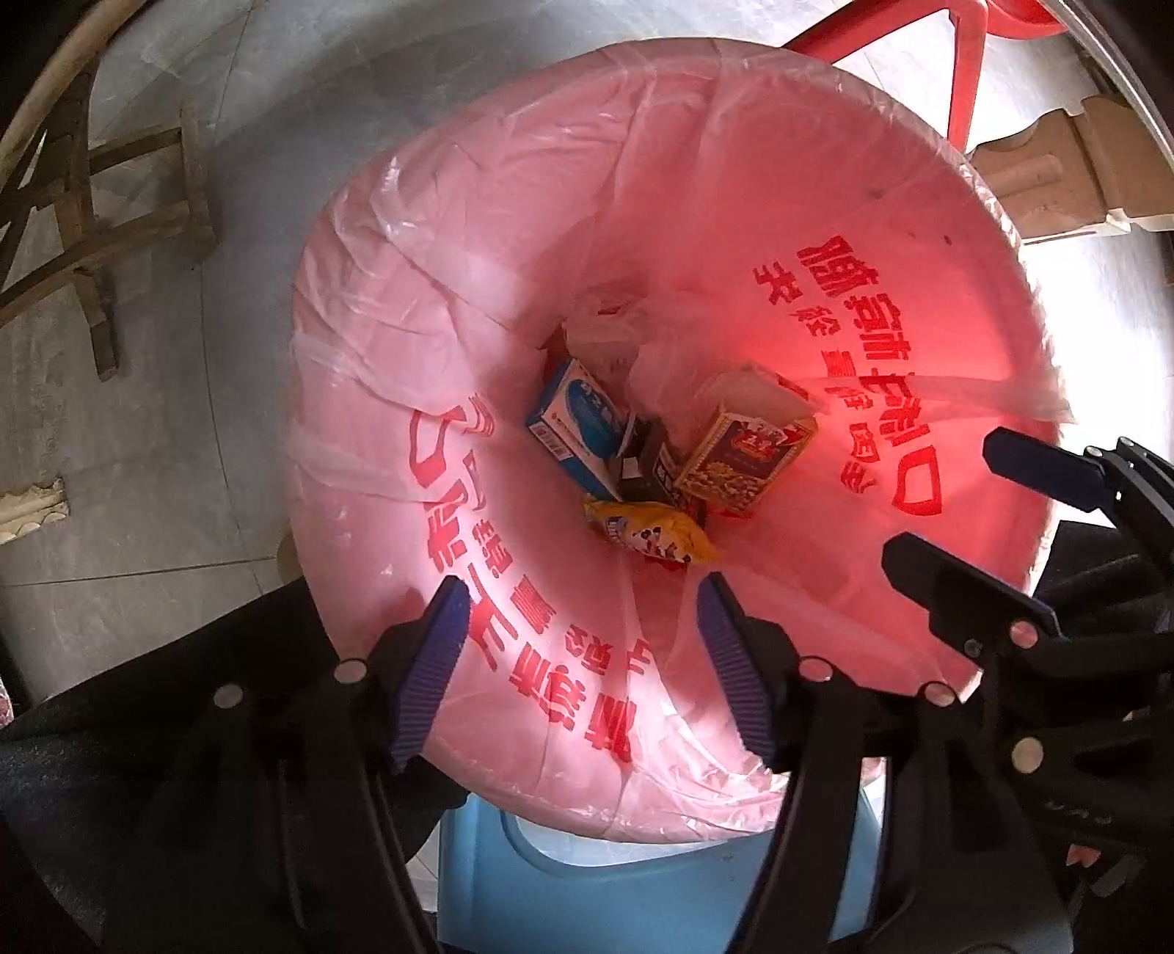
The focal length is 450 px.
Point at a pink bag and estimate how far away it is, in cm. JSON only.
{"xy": [734, 169], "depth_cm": 12.9}
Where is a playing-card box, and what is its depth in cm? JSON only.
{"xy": [749, 452], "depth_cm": 27.0}
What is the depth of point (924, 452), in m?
0.17
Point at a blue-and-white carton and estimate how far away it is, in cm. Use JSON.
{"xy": [577, 426], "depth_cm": 29.5}
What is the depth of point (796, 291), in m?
0.20
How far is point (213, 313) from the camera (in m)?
0.33
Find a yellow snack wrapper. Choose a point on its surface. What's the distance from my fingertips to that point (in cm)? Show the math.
Where the fingertips would meet: pixel (586, 590), depth: about 13.1 cm
Yellow snack wrapper: pixel (650, 534), depth: about 27.2 cm
Ahead = object depth - fingertip depth = 27.2 - 13.1 = 14.1 cm
Right of the fingertips: about 3.9 cm
Down from the fingertips: about 0.3 cm
Distance = sqrt(ahead^2 + right^2 + down^2) = sqrt(14.1^2 + 3.9^2 + 0.3^2) = 14.6 cm
